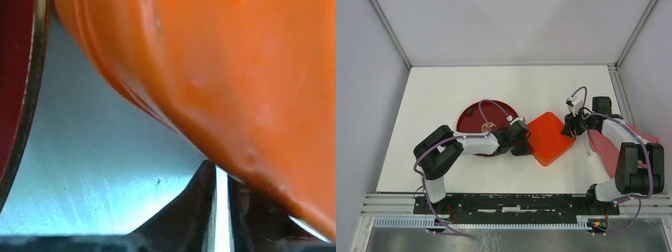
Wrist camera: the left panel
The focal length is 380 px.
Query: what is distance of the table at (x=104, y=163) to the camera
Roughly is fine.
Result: 0.13 m.
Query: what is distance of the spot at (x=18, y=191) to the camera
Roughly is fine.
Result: 0.13 m.
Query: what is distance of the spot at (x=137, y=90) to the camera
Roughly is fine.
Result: 0.09 m.
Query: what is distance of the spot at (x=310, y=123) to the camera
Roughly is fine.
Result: 0.08 m.
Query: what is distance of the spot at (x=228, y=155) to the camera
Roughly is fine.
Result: 0.08 m.
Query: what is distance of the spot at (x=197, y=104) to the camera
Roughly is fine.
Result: 0.08 m.
